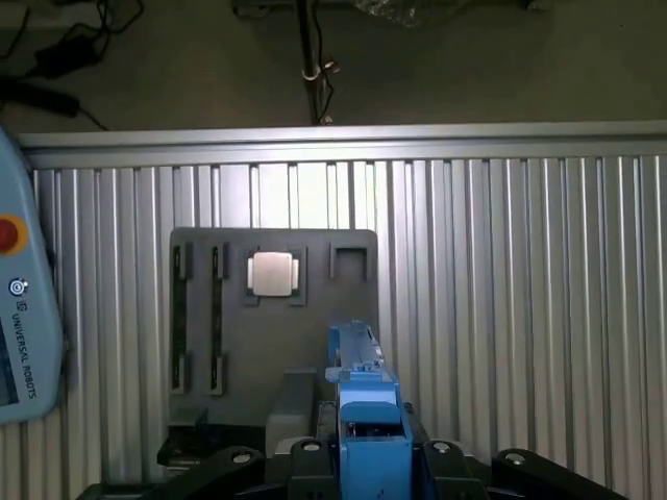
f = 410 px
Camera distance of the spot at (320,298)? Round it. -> That's 40 centimetres.
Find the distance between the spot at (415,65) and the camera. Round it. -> Looks like 123 centimetres.
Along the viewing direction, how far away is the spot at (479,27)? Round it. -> 125 centimetres from the camera.
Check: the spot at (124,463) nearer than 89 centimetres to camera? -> yes
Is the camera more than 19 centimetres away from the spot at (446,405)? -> yes
